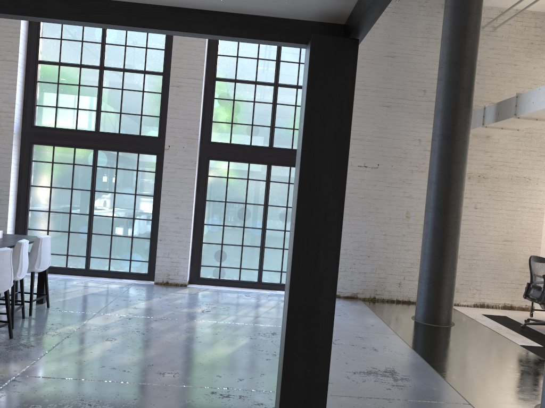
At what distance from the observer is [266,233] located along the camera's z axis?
8.36 metres

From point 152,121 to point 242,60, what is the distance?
1902mm

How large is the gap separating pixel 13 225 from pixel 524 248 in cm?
883

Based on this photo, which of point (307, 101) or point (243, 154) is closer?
point (307, 101)

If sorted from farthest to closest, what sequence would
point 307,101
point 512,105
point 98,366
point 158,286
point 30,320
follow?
point 158,286 → point 512,105 → point 30,320 → point 98,366 → point 307,101

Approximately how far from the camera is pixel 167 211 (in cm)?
795

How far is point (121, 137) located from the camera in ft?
26.6

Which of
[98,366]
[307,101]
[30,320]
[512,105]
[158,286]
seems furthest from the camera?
[158,286]

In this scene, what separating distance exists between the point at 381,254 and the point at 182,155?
3.81m

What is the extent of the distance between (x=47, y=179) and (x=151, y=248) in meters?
2.15

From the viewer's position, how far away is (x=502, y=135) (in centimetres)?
818

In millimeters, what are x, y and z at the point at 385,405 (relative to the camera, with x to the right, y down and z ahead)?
(938, 1618, 3933)

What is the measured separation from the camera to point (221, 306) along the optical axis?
681cm

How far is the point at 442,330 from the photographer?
21.5 ft

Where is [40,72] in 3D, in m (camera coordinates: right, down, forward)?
(-3.96, -2.38, 8.07)

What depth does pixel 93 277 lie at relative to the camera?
26.7 ft

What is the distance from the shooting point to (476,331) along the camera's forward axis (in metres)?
6.64

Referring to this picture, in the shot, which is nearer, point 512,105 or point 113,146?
point 512,105

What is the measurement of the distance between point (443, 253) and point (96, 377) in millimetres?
4877

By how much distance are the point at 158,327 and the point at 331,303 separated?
441 centimetres

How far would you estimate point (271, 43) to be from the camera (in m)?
1.67

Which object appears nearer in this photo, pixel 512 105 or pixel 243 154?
pixel 512 105

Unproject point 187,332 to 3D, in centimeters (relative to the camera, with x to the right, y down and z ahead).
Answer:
(-99, 140, 547)
